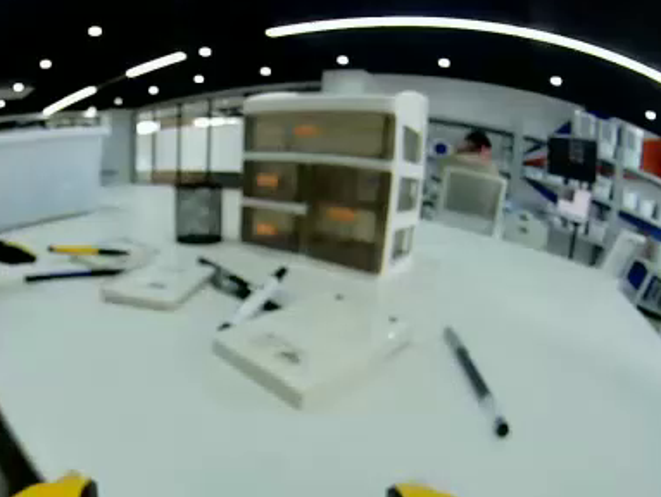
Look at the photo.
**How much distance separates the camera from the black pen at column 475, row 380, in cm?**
24.7 cm.

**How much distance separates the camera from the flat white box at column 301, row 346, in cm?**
24.8 cm.

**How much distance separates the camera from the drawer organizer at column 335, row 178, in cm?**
45.7 cm.

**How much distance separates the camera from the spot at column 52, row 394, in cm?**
16.6 cm.

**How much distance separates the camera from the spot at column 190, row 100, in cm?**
562.5 cm.

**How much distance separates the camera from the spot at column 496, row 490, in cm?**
14.8 cm.

